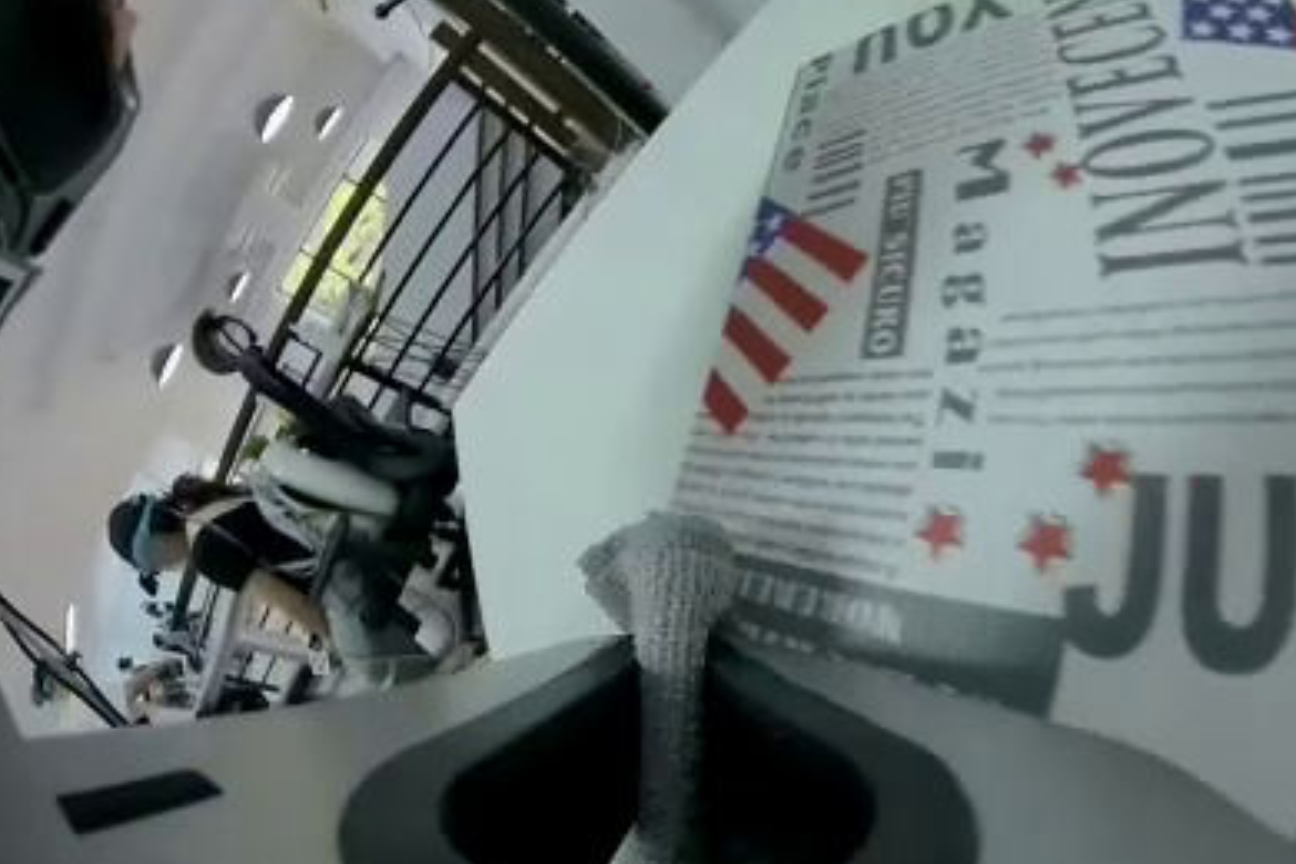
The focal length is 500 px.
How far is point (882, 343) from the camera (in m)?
0.11
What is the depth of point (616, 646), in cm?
9.5
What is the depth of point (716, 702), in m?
0.09
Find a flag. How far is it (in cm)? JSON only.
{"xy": [795, 270], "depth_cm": 14.5}
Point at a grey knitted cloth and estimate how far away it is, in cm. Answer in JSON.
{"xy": [662, 576], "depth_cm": 10.0}
